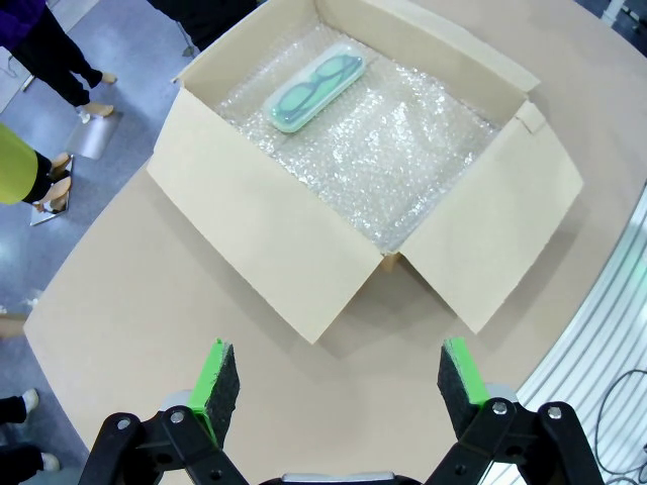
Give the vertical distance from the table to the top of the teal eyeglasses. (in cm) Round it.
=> 3 cm
